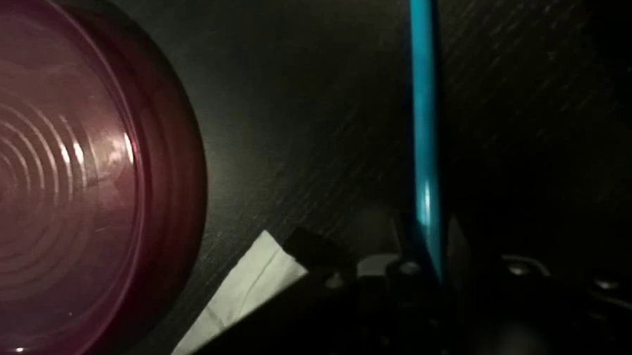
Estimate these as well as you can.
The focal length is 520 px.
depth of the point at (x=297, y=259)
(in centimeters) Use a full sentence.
The point at (x=297, y=259) sits 22.0 cm from the camera.
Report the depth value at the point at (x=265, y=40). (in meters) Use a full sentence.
The point at (x=265, y=40) appears at a camera distance of 0.217 m.
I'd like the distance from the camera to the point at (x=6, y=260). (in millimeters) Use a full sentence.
The point at (x=6, y=260) sits 249 mm from the camera.
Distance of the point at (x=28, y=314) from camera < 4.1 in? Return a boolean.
False
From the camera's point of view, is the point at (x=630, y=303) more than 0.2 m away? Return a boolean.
False
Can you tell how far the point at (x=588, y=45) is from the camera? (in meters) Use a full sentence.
The point at (x=588, y=45) has a depth from the camera of 0.188 m.
